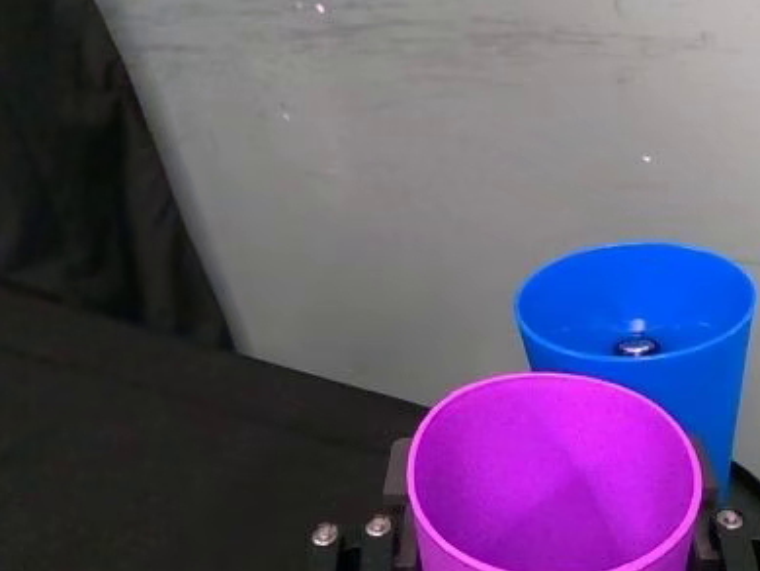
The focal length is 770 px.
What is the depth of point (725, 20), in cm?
56.9
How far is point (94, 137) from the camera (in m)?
0.835
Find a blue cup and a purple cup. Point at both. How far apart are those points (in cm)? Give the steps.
Blue cup: at (645, 317), depth ≈ 23.5 cm
Purple cup: at (555, 483), depth ≈ 15.3 cm
Gap across the image ≈ 4.1 cm
Depth gap = 23.5 - 15.3 = 8.2 cm
Distance = √(gap across the image² + depth gap²) = √(4.1² + 8.2²) = 9.2 cm
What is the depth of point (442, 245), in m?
0.816
